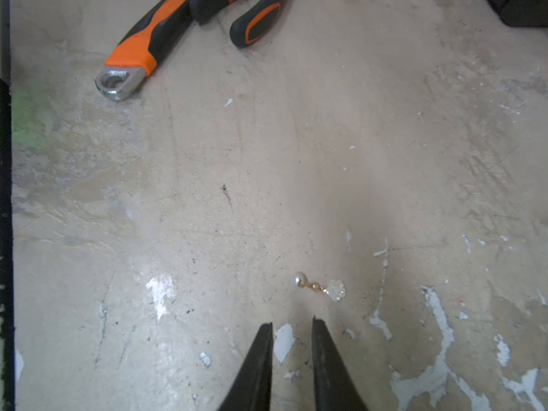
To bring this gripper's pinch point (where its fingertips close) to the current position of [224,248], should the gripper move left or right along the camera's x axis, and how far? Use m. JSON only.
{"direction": "left", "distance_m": 0.039}

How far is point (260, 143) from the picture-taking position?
0.574 ft

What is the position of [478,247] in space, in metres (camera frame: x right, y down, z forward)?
(0.148, 0.028, 0.155)

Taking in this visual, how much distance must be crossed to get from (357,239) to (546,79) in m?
0.29

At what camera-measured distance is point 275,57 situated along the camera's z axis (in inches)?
8.12

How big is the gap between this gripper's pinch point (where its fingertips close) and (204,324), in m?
0.06

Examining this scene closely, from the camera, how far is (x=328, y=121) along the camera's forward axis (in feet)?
0.61

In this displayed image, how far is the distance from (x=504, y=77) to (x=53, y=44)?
0.41 m

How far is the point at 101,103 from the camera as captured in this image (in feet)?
0.59

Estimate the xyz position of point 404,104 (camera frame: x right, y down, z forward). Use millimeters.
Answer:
(117, -84, 197)

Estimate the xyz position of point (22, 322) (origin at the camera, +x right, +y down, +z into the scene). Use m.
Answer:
(-0.129, 0.056, 0.130)

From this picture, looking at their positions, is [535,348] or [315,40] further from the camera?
[315,40]

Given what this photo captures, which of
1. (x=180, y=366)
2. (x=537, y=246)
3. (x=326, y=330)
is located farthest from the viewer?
(x=537, y=246)

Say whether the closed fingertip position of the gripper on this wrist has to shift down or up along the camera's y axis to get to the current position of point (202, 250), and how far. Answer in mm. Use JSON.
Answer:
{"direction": "up", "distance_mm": 25}

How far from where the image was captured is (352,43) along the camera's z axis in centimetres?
22.0

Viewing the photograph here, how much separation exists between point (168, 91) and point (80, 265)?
4.99 inches

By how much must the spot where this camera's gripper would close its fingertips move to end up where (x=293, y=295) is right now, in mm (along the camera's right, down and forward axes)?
(4, 0, 44)

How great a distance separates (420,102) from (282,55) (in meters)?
0.13

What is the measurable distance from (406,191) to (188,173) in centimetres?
15.9

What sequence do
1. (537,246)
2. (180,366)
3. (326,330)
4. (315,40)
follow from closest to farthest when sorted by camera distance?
(326,330), (180,366), (537,246), (315,40)

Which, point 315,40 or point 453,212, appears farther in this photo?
point 315,40

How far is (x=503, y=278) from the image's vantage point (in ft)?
0.49

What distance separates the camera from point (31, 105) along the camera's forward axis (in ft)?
0.57

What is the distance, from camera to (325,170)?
6.69 inches

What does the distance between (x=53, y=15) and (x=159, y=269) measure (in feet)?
0.74

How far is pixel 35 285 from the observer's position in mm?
136

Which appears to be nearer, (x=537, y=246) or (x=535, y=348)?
(x=535, y=348)
